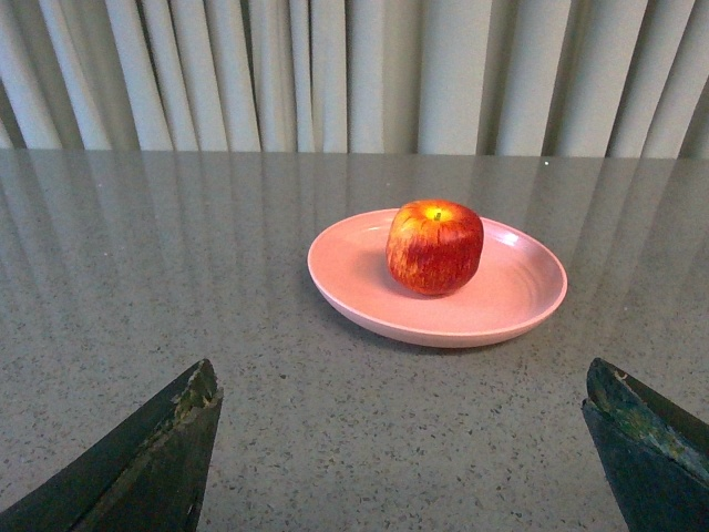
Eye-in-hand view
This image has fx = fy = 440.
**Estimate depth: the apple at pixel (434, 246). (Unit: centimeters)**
29.9 cm.

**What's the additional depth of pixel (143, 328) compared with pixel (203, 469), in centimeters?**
21.5 cm.

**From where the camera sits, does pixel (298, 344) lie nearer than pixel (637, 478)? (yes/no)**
No.

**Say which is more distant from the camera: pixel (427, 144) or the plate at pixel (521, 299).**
Pixel (427, 144).

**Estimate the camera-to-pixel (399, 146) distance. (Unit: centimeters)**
74.5 cm.

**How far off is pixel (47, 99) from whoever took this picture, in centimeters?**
68.9 cm.

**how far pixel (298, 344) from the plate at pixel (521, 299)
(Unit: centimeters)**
16.8 cm.

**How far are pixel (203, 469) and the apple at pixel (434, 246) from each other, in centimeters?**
23.2 cm.

